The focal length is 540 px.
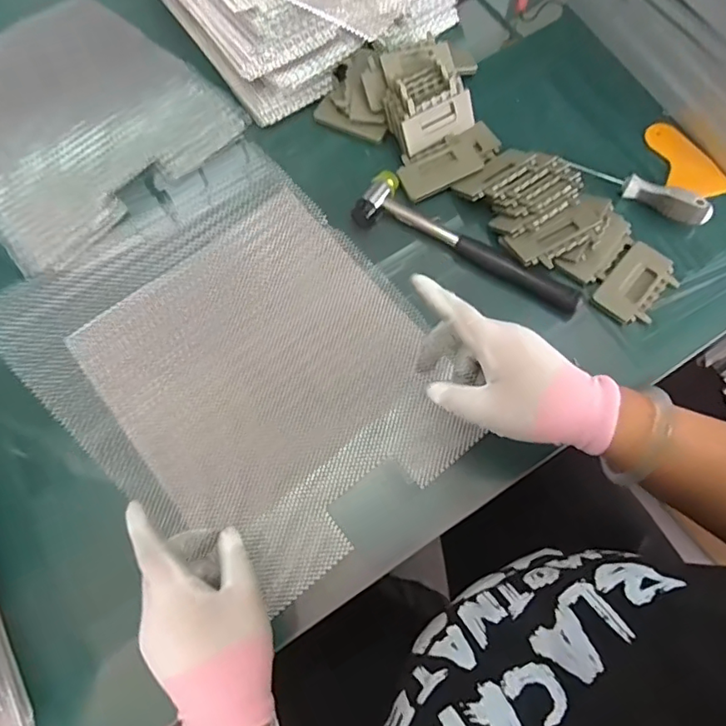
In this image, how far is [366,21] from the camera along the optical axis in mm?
623

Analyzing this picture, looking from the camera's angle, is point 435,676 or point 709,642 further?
point 435,676

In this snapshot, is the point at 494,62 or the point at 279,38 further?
the point at 494,62

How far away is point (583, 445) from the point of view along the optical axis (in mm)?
386

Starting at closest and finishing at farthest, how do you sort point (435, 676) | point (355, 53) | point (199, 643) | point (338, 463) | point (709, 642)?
1. point (709, 642)
2. point (435, 676)
3. point (199, 643)
4. point (338, 463)
5. point (355, 53)

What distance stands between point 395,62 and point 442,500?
0.46 m

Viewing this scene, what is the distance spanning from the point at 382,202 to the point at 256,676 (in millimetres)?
437

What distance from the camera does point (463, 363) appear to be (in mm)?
439

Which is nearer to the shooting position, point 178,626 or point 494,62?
point 178,626

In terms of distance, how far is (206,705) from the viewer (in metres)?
0.35

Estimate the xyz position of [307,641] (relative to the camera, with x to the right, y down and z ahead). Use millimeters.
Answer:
(-68, 344, 664)

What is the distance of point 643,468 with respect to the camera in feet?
1.26

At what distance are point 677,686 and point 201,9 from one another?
0.71 meters

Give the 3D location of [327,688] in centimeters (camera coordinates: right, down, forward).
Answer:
(-4.2, 38.9, 64.2)

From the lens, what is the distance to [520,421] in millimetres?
390

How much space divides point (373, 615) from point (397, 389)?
0.46 m

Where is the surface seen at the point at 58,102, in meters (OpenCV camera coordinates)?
(-0.354, -0.303, 0.625)

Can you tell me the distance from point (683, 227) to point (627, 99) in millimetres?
198

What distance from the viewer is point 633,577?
0.29 meters

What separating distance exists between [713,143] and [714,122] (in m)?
0.02

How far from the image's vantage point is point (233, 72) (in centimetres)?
59.6

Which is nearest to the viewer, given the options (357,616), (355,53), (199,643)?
(199,643)

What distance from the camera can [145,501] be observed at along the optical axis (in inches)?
15.40
